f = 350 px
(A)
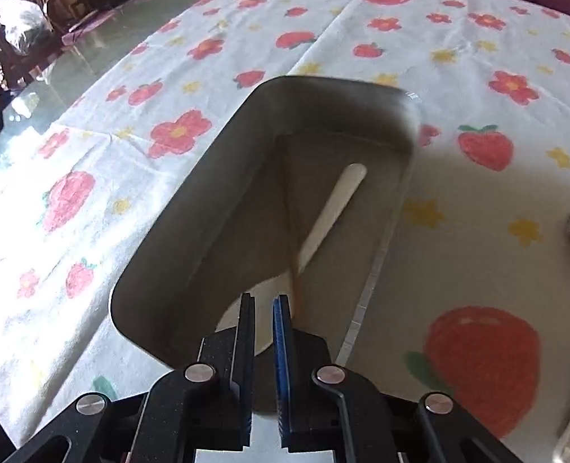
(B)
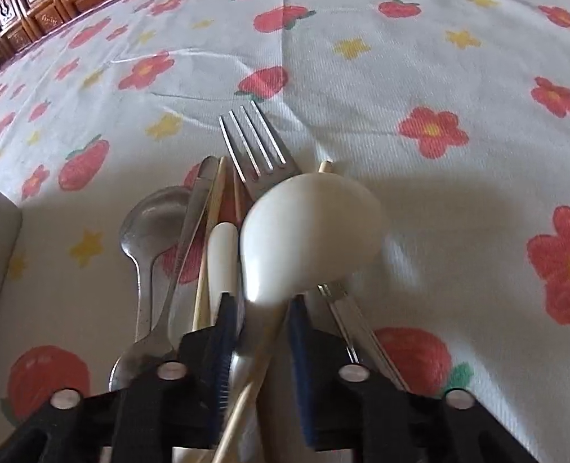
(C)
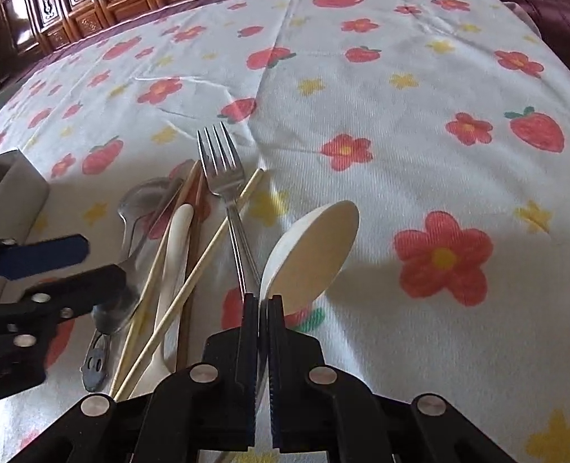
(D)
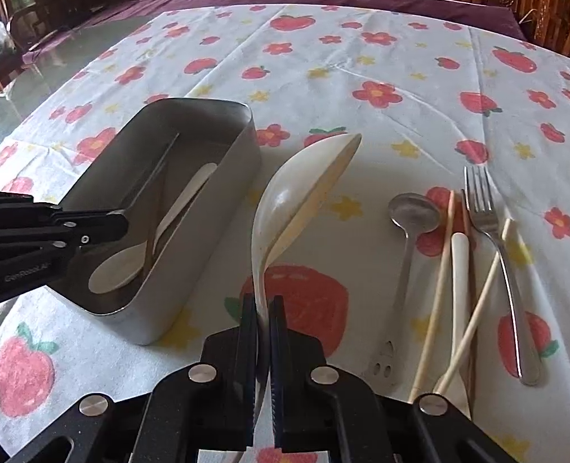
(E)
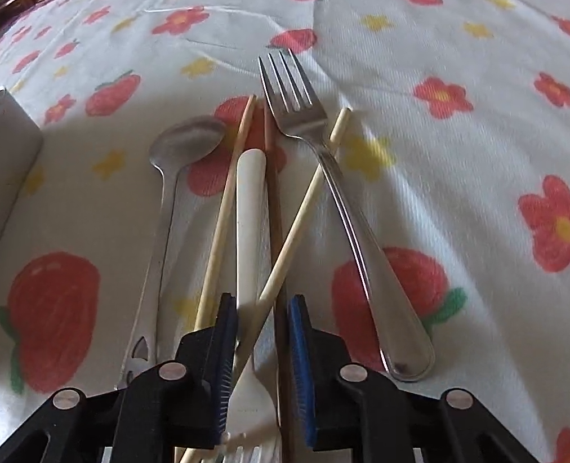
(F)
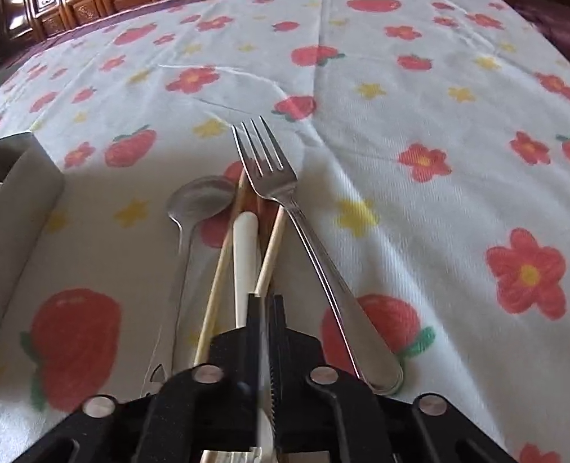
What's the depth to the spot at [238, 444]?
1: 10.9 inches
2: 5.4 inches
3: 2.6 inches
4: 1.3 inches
3
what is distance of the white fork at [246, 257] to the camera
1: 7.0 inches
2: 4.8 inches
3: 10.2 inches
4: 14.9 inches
1
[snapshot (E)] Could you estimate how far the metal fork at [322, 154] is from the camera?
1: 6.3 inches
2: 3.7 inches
1
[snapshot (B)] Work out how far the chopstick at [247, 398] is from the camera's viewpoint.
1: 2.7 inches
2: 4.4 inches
2
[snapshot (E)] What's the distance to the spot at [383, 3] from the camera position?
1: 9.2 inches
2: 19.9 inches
1
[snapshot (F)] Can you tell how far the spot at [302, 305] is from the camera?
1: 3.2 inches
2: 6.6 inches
2
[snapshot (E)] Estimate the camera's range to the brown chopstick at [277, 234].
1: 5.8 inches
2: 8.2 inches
1
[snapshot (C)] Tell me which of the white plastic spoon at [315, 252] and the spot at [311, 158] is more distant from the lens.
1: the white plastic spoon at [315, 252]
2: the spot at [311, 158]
2
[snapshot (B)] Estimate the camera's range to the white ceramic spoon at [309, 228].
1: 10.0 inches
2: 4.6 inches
2
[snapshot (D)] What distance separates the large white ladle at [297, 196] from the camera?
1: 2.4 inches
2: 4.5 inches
2
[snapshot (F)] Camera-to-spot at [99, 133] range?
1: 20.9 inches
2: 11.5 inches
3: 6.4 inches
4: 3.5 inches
2
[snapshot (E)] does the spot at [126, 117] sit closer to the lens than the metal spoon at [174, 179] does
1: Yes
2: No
2
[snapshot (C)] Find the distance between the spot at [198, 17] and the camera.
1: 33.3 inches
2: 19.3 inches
2
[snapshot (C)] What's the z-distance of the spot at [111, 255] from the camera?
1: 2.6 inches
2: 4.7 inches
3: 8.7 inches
3
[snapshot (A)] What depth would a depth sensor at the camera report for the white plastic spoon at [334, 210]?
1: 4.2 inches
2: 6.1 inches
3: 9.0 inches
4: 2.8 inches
3
